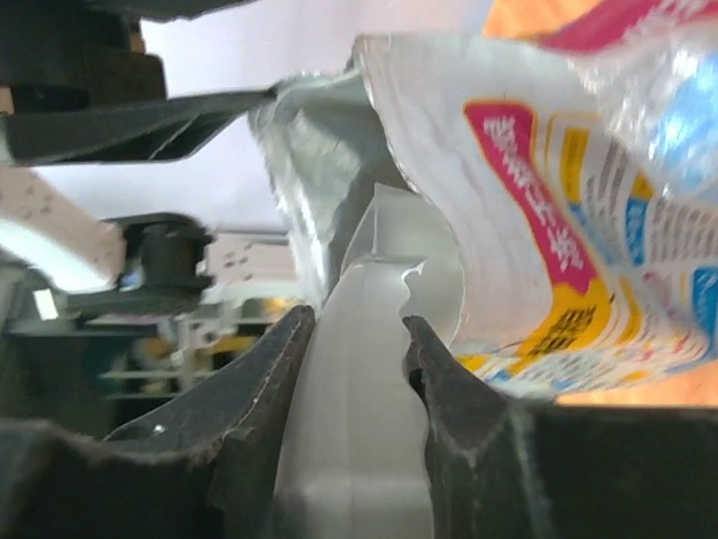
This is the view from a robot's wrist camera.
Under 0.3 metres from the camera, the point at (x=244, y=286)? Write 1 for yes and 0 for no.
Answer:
0
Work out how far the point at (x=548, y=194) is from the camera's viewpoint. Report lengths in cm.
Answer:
23.2 centimetres
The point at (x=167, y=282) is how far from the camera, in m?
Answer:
0.565 metres
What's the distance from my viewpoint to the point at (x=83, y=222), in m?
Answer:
0.508 metres
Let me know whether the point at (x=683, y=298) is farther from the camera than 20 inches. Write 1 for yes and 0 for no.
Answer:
0
